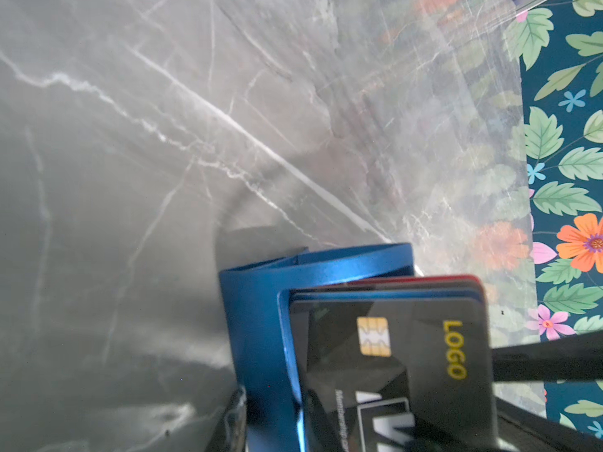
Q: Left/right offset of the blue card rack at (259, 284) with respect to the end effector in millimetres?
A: left: 6 millimeters
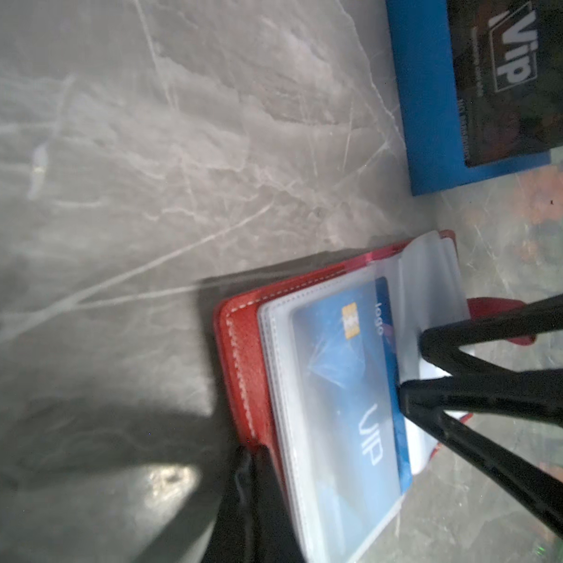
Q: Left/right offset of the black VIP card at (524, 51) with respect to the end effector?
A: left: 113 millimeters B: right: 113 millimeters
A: B
